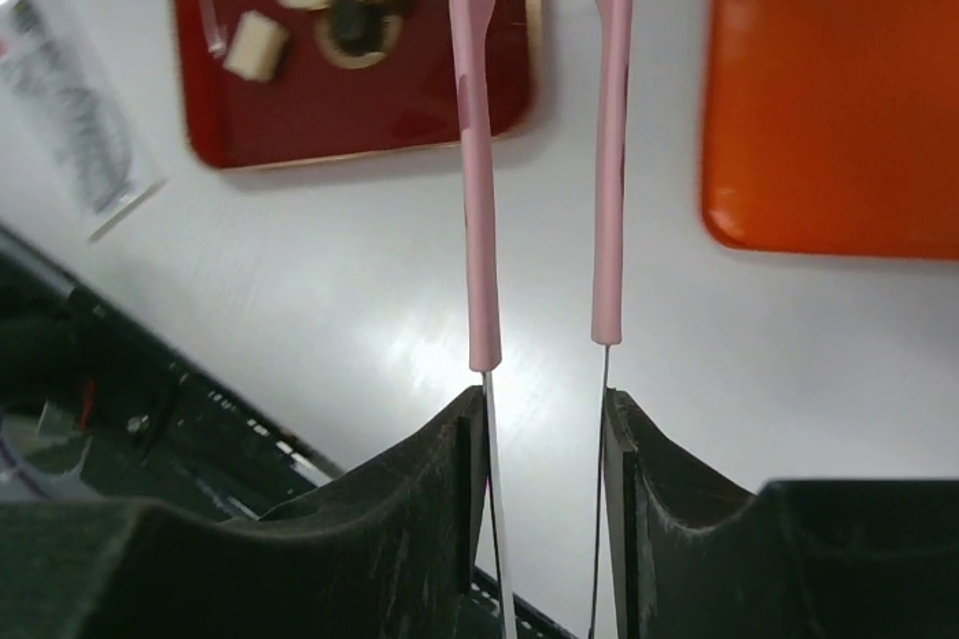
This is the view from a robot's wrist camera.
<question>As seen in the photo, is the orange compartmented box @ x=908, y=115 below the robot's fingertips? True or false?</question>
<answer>False.</answer>
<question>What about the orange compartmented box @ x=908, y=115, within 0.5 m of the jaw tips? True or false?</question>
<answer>True.</answer>
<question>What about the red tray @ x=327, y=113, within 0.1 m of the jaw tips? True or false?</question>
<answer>False.</answer>
